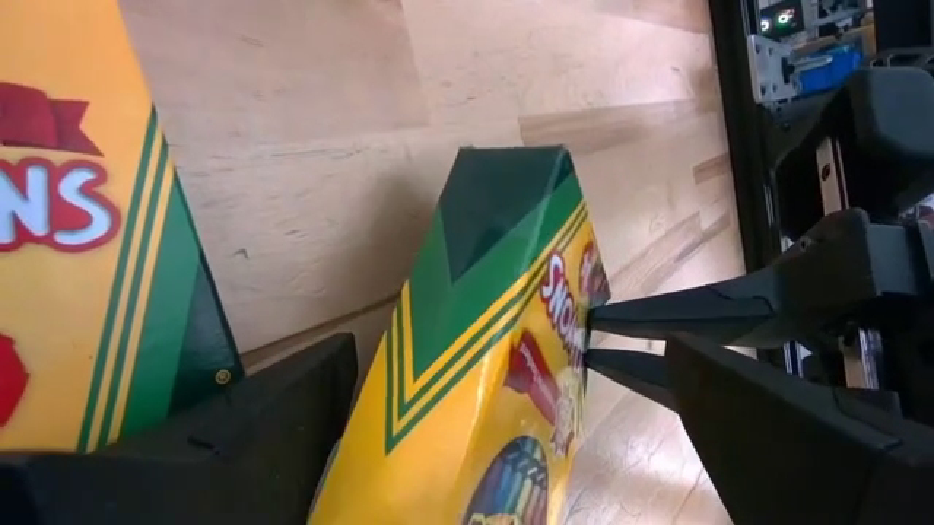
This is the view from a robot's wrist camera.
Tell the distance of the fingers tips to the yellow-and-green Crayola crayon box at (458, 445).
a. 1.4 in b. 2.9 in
a. 1.4 in
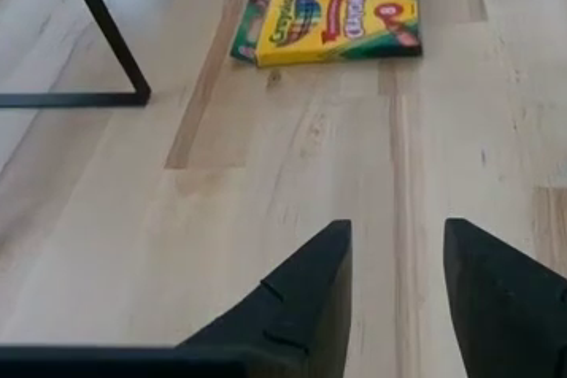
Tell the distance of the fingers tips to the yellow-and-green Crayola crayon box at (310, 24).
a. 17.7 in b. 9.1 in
b. 9.1 in
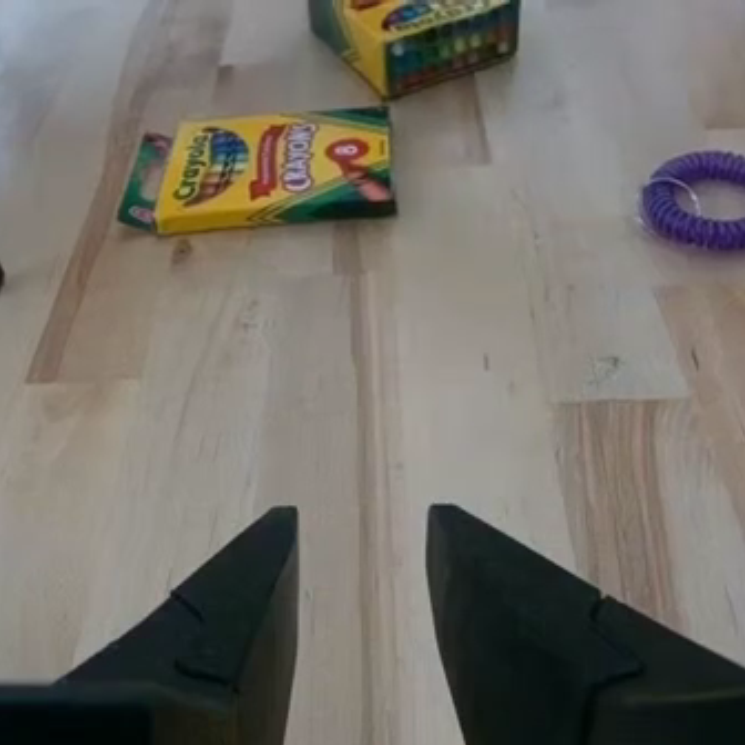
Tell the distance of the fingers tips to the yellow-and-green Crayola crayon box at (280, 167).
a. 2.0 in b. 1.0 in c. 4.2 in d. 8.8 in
d. 8.8 in
